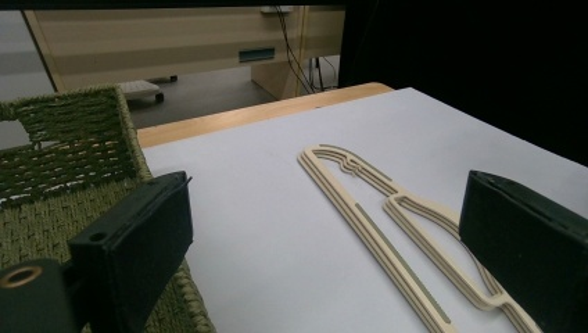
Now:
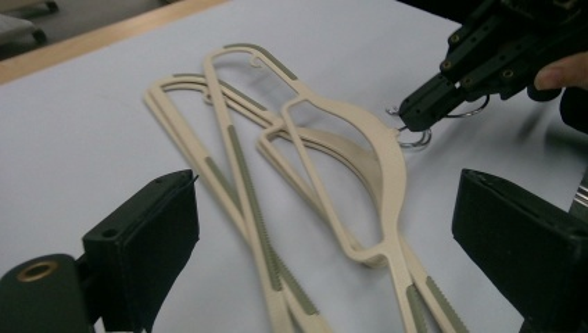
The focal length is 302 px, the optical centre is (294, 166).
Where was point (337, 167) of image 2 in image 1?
[449, 234]
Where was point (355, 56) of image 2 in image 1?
[454, 155]
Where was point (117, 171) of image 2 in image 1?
[287, 205]
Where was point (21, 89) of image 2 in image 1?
[215, 139]
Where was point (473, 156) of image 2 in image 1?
hidden
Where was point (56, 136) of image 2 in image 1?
[242, 174]
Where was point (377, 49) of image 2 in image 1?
[471, 153]
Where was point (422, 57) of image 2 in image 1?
[510, 165]
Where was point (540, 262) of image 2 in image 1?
on the gripper
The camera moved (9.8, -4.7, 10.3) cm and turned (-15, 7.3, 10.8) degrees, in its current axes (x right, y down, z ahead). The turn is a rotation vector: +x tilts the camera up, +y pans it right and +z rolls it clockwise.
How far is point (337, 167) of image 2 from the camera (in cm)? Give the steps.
In image 1: (449, 234)
Lens distortion: small
Without the rotation = (449, 234) rotated by (15, -7.3, -10.8) degrees = (404, 128)
Parallax in x = 404 − 337 = 67 px
Pixels from centre = 404 − 294 = 110 px
Depth = (focal length × move right − pixels from centre × move ahead) / parallax = (302 × 9.8 − 110 × 10.3) / 67 = (2959.6 − 1133) / 67 = 1826.6 / 67 = 27.3 cm
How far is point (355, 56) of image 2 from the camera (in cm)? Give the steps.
In image 1: (454, 155)
Lens distortion: small
Without the rotation = (454, 155) rotated by (15, -7.3, -10.8) degrees = (403, 50)
Parallax in x = 403 − 355 = 48 px
Pixels from centre = 403 − 294 = 109 px
Depth = (focal length × move right − pixels from centre × move ahead) / parallax = (302 × 9.8 − 109 × 10.3) / 48 = (2959.6 − 1122.7) / 48 = 1836.9 / 48 = 38.3 cm
